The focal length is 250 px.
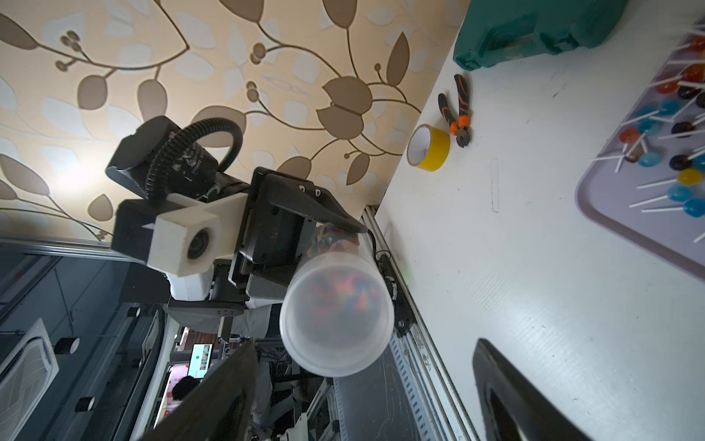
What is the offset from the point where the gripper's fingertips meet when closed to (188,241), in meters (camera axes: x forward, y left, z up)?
(0.036, 0.091, 0.038)

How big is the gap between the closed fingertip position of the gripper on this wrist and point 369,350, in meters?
0.020

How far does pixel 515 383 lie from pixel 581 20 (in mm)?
396

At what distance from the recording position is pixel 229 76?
0.569 metres

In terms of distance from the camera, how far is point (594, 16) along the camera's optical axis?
0.283 metres

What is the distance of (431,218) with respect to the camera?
540mm

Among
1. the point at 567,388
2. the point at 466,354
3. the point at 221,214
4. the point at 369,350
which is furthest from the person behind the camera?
the point at 466,354

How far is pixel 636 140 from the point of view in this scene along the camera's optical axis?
25.8 centimetres

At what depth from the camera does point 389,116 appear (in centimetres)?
70.0

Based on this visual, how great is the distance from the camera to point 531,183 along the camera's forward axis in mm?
357

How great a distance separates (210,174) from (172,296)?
0.945 feet

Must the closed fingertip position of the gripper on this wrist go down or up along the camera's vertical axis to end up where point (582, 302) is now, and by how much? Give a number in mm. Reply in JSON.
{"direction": "down", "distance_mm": 43}

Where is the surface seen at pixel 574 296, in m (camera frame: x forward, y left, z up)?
(0.293, -0.256, -0.090)

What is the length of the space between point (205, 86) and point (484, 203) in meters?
0.643

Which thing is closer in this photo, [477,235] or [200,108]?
[477,235]

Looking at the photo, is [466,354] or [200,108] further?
[200,108]

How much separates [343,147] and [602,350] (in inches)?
24.95

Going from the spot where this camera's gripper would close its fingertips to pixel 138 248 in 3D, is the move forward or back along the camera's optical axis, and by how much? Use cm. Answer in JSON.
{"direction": "forward", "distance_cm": 3.8}

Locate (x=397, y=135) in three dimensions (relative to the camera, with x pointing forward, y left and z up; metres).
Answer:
(0.736, -0.117, 0.222)

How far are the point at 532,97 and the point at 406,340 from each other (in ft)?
1.588

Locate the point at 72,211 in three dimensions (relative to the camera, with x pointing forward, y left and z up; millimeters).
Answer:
(657, 761, 10)

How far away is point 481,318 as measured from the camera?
15.61 inches

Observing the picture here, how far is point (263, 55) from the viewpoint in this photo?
0.561 metres

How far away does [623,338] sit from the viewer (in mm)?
251

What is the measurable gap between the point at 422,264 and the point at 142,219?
0.495 metres

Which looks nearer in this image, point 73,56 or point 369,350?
point 369,350

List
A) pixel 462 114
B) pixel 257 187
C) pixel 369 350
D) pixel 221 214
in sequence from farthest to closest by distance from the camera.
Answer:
1. pixel 462 114
2. pixel 257 187
3. pixel 221 214
4. pixel 369 350
